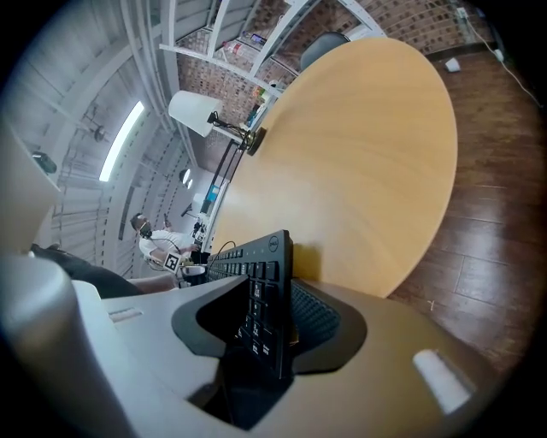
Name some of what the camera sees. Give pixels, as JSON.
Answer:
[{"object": "keyboard", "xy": [256, 261]}]

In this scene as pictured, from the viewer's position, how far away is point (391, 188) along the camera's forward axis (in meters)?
0.07
